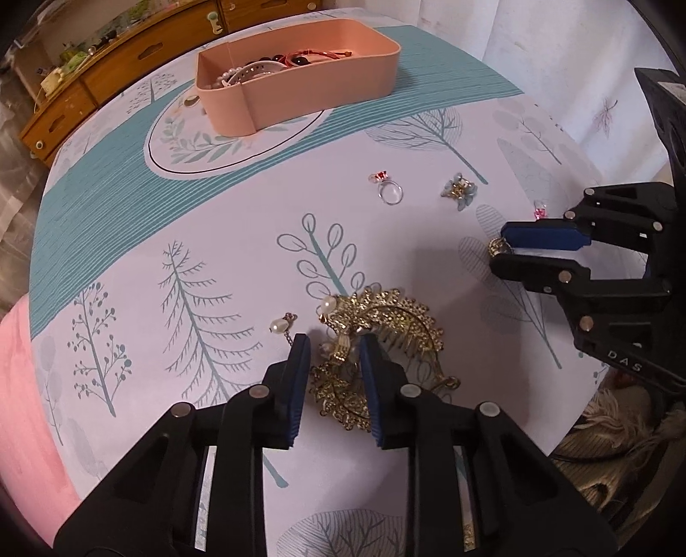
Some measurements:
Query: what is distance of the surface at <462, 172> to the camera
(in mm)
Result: 168
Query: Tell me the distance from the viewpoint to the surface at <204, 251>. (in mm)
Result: 150
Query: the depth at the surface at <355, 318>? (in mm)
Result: 132
